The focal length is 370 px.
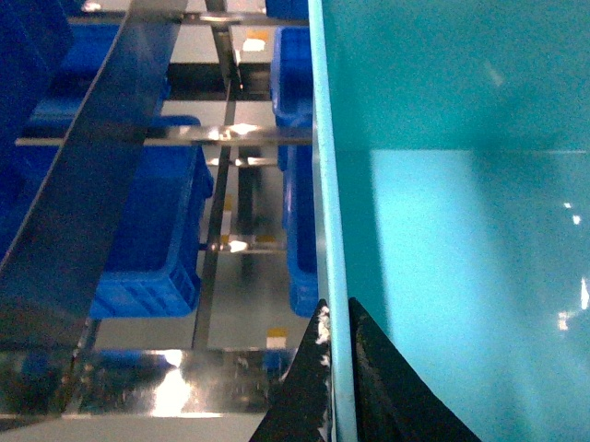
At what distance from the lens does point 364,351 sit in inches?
3.01

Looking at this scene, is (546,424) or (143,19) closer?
(546,424)

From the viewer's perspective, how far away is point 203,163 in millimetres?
692

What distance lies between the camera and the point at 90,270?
267 mm

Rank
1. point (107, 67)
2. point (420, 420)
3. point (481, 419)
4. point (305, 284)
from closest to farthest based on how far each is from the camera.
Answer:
point (420, 420), point (481, 419), point (107, 67), point (305, 284)

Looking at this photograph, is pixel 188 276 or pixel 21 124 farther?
pixel 188 276

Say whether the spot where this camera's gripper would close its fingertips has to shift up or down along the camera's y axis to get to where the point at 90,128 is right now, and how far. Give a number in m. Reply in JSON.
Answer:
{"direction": "up", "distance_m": 0.097}

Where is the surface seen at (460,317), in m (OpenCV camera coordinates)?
(0.077, 0.044, 0.184)

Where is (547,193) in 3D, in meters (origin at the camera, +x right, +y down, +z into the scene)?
(0.140, -0.020, 0.214)

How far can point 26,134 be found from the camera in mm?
402

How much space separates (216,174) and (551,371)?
728mm

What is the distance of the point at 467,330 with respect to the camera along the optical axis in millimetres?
182

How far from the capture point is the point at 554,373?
0.581 feet

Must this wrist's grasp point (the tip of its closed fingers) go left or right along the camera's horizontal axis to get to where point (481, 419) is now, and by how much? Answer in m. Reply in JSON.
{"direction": "right", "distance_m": 0.071}

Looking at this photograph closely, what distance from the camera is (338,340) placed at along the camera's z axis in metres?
0.076

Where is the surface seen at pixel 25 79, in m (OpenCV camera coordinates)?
(-0.262, -0.141, 0.353)

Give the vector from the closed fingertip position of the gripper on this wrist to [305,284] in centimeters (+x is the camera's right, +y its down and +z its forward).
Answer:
(-0.6, 5.5, 41.7)

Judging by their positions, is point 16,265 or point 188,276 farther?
point 188,276

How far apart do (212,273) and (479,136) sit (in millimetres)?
601

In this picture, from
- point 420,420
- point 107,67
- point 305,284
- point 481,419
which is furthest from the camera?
point 305,284

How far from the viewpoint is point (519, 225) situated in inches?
8.08

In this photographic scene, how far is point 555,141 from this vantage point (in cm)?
22.0

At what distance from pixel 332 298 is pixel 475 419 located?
132mm

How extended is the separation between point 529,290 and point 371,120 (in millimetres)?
122

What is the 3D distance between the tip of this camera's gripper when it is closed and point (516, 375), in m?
0.127

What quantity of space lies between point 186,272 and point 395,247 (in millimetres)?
447
